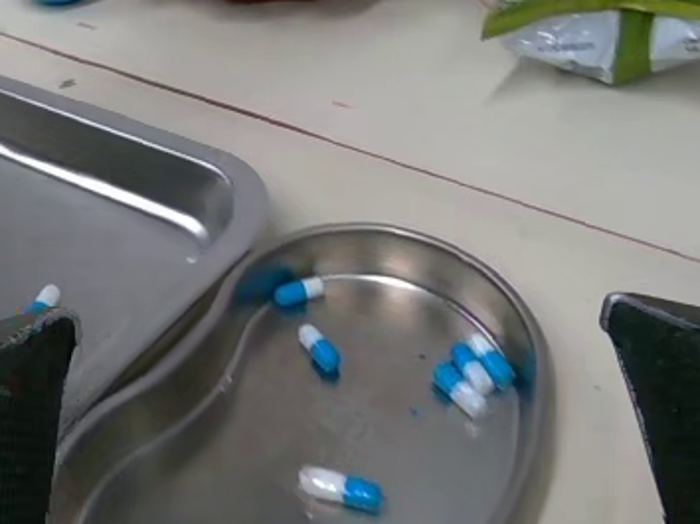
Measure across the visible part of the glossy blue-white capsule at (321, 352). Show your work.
Real size ≈ 2.1 cm
Edges: (303, 325), (336, 374)
Size in the image = sqrt((336 - 303)^2 + (374 - 325)^2) = 59 px
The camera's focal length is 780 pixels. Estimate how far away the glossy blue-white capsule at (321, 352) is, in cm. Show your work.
Distance from the camera = focal length * real size / size in the image = 780 * 2.1 / 59 = 27.8 cm
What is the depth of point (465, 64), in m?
0.416
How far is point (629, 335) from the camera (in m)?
0.097
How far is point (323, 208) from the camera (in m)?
0.323
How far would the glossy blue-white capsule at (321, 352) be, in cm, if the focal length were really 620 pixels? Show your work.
Distance from the camera = focal length * real size / size in the image = 620 * 2.1 / 59 = 22.1 cm
